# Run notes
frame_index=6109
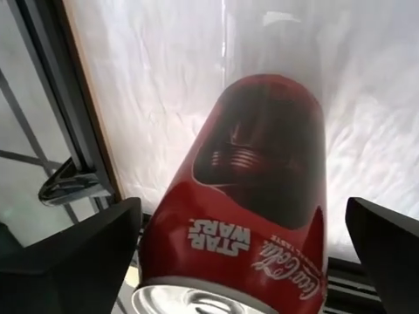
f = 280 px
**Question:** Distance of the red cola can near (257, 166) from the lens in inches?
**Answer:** 4.0 inches.

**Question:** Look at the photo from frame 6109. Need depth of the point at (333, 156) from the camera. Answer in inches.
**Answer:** 7.1 inches.

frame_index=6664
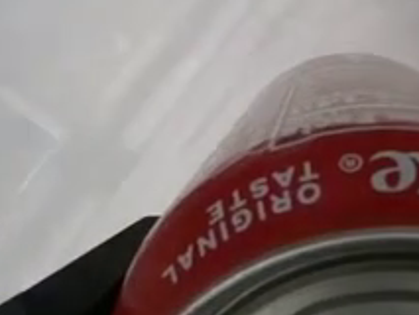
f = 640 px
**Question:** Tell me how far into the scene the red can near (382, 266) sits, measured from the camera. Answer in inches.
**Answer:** 2.4 inches.

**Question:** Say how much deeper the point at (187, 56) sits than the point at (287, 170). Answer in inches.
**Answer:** 13.4 inches.

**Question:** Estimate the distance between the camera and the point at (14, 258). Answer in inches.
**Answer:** 16.3 inches.

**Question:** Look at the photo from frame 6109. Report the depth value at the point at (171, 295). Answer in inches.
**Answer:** 3.1 inches.

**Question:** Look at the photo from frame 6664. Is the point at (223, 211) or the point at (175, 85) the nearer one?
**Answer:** The point at (223, 211).

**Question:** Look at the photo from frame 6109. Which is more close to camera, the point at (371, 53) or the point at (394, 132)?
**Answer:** The point at (371, 53).

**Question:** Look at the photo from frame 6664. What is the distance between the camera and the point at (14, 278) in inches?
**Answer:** 16.3 inches.

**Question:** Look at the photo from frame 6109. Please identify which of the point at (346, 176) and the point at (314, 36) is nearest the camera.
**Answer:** The point at (314, 36).

